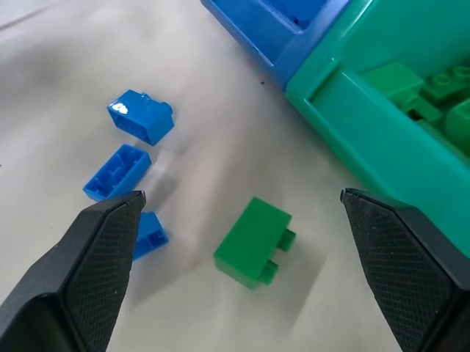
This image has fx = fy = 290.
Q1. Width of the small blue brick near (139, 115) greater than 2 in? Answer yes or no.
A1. no

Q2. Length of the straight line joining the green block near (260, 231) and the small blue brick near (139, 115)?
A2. 3.8 in

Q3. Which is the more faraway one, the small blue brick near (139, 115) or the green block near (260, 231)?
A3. the small blue brick

